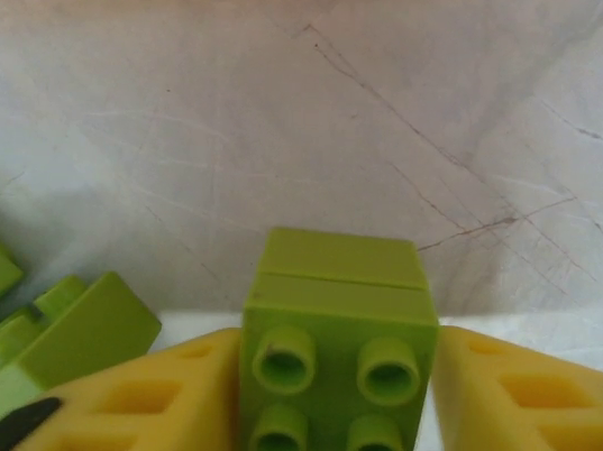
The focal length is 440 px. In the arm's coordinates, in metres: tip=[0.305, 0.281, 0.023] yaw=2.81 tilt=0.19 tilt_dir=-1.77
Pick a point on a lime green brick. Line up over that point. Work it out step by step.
Lime green brick: pixel (339, 294)
Spot straight below the gripper: (338, 349)
Gap right in the picture: about 0.001 m
Gap up in the picture: about 0.022 m
Picture right, in the arm's axes = (cos(yaw), sin(yaw)) = (cos(2.81), sin(2.81)) = (-0.946, 0.326)
Picture up, in the arm's axes = (-sin(yaw), cos(yaw)) = (-0.326, -0.946)
Move = gap right * picture right + gap up * picture up = 0.001 * (-0.946, 0.326) + 0.022 * (-0.326, -0.946) = (-0.008, -0.020) m
Goal = tip + move = (0.305, 0.281) + (-0.008, -0.020) = (0.297, 0.261) m
Distance to move = sqrt((-0.008)^2 + (-0.020)^2) = 0.022 m
Lined up already (within 0.02 m)? 0.022 >= 0.02, so no
